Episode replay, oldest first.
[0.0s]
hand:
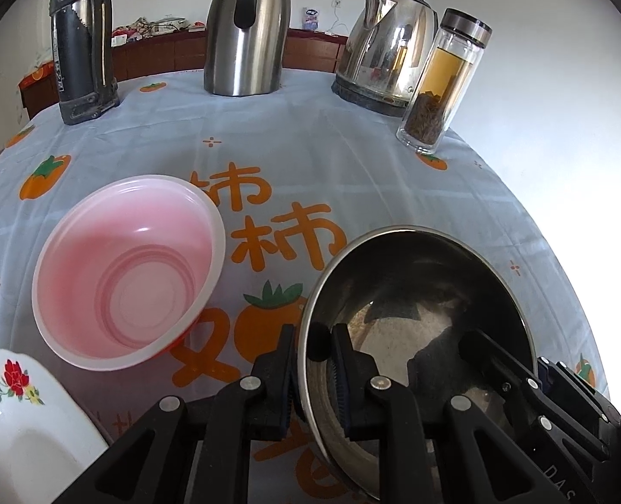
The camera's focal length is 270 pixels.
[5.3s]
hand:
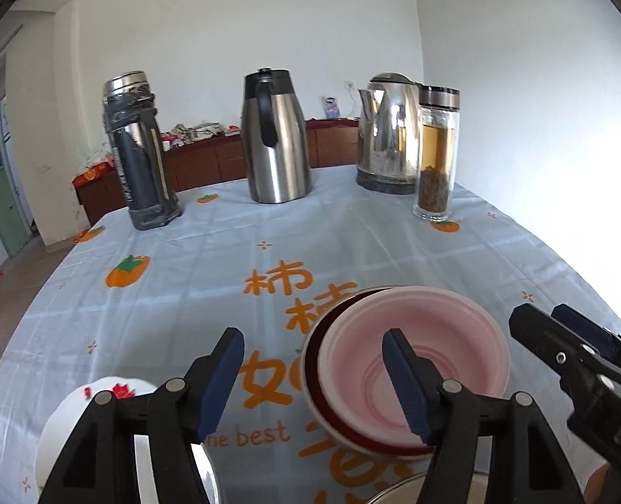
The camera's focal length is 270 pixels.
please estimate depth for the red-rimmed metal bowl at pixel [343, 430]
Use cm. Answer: 10.8 cm
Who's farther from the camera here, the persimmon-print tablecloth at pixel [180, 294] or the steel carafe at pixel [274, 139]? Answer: the steel carafe
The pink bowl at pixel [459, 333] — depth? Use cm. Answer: 16.0 cm
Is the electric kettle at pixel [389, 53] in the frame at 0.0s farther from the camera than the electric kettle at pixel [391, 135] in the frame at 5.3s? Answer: no
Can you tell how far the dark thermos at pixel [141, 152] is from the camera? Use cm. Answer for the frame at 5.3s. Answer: 40.3 cm
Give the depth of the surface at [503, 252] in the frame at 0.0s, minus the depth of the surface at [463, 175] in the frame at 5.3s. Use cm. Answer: -171.2 cm
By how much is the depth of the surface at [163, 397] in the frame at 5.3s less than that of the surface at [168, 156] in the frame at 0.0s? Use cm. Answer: 16.8 cm
